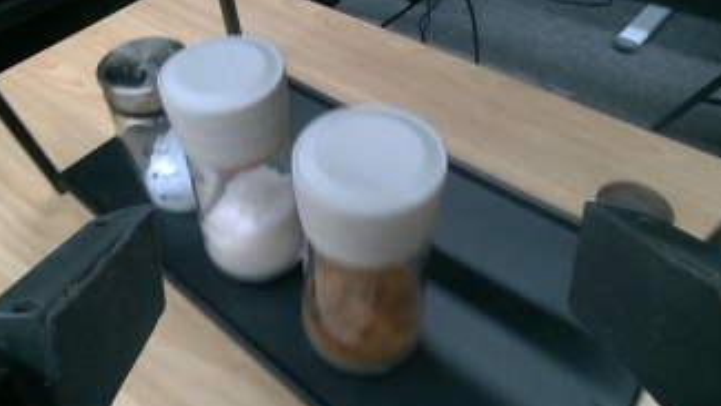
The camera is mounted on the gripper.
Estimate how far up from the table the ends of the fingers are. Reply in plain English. The fingertips are 178 mm off the table.
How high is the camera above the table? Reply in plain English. The camera is 268 mm above the table.
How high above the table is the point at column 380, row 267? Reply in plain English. Relative to the table, the height of the point at column 380, row 267 is 106 mm.
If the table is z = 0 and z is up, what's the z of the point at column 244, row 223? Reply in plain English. The point at column 244, row 223 is 67 mm above the table.
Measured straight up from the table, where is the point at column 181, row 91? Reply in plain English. Relative to the table, the height of the point at column 181, row 91 is 147 mm.
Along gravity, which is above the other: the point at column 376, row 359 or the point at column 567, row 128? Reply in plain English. The one that's higher is the point at column 376, row 359.
